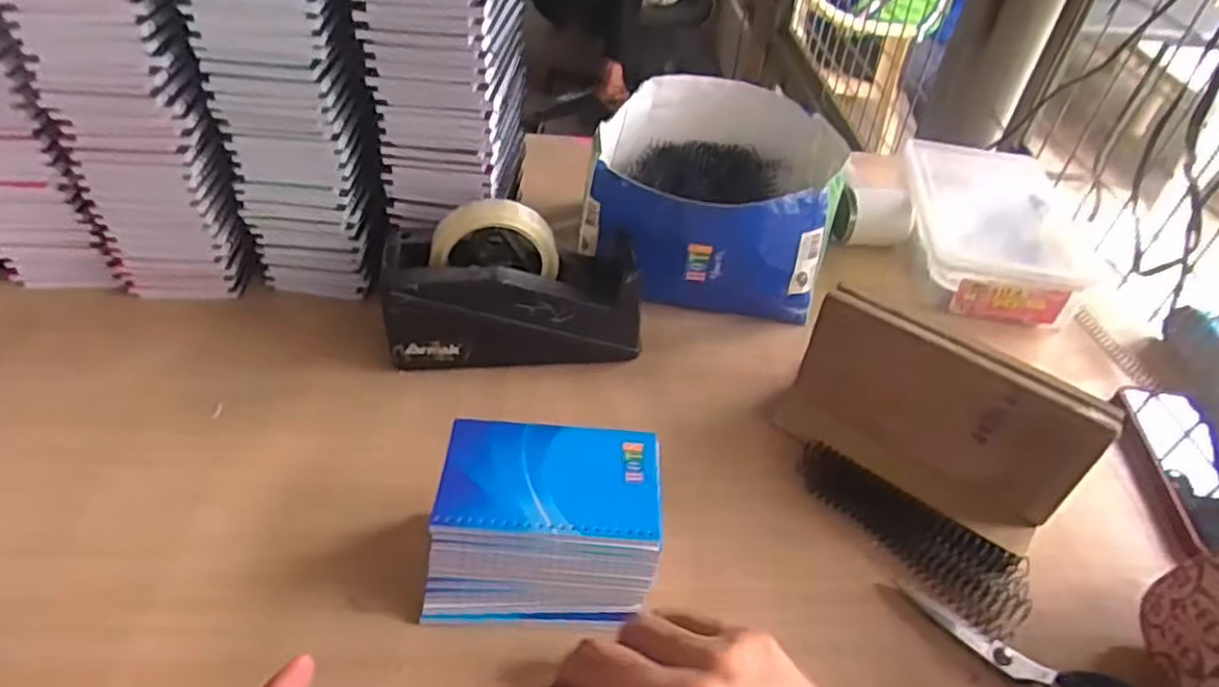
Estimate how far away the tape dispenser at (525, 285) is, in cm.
59.4
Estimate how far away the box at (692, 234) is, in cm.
70.5
